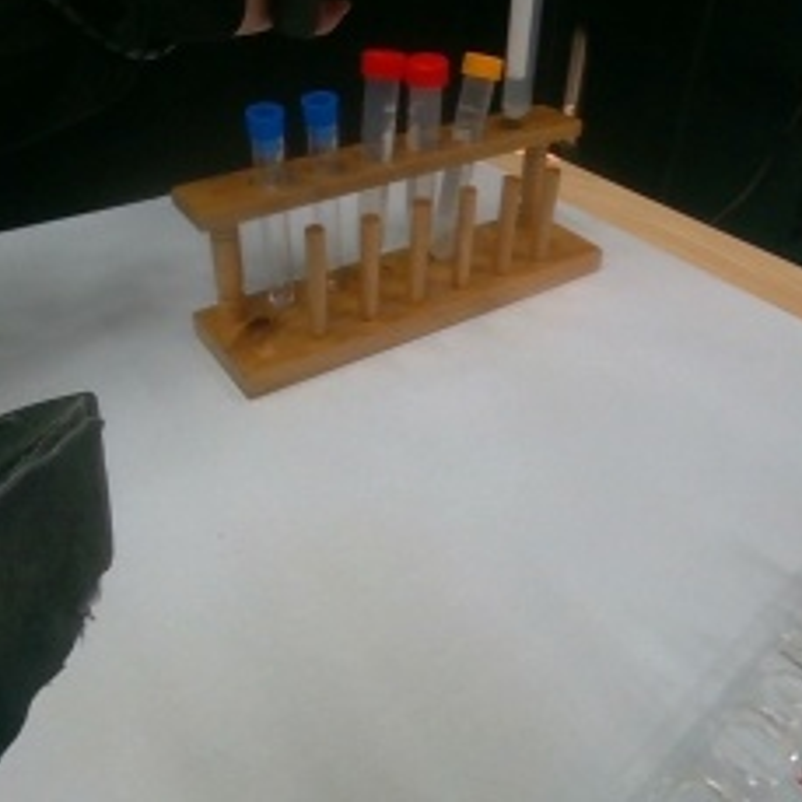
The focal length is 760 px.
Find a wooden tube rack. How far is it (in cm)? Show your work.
Position in the image: (379, 302)
Endpoints: (220, 288), (552, 216)
Apparent size = sqrt((552 - 220)^2 + (288 - 216)^2) = 340 px
Real size ≈ 19.2 cm
Depth = focal length * real size / apparent size = 760 * 19.2 / 340 = 42.9 cm
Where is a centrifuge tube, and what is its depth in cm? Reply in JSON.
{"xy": [520, 96], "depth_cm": 42.7}
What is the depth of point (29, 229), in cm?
51.0
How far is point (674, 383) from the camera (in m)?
0.384
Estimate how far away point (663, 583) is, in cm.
28.5
